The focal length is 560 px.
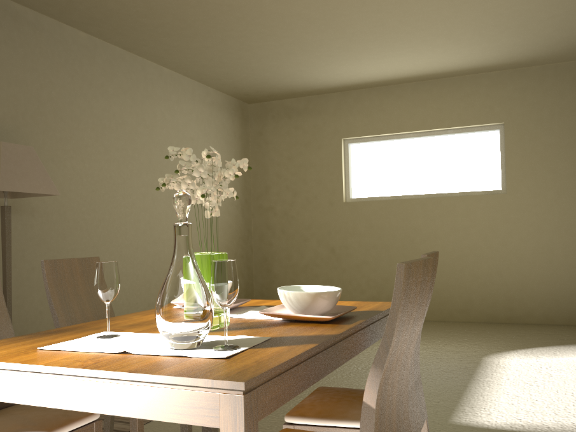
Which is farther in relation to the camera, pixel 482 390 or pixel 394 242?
pixel 394 242

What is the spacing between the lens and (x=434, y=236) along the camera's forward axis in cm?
693

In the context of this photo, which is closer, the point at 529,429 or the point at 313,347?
the point at 313,347

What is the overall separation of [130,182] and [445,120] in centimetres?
381

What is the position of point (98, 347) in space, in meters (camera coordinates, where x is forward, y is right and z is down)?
(1.58, -0.53, 0.37)

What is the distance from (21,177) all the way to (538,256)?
540 cm

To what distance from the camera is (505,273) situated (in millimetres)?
6581

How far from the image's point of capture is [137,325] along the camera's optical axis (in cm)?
199

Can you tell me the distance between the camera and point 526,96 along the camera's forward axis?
6.54 meters

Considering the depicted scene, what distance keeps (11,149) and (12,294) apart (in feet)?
3.87

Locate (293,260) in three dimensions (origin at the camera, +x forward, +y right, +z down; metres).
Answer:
(7.70, 0.08, 0.61)

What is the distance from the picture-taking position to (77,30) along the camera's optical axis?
512 cm

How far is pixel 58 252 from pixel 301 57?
3.13 metres

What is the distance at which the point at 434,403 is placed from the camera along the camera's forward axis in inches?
140

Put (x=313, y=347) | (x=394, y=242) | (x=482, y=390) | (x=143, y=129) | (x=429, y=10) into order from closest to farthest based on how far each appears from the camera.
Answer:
(x=313, y=347) → (x=482, y=390) → (x=429, y=10) → (x=143, y=129) → (x=394, y=242)

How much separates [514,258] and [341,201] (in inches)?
88.8

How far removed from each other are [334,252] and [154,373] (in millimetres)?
6279

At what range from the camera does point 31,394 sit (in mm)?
1399

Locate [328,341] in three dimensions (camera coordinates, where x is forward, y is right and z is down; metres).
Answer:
(1.60, 0.11, 0.36)

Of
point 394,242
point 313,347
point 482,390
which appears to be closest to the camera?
point 313,347

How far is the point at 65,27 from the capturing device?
4996 millimetres

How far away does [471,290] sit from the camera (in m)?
6.73

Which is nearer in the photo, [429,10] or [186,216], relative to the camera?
[186,216]
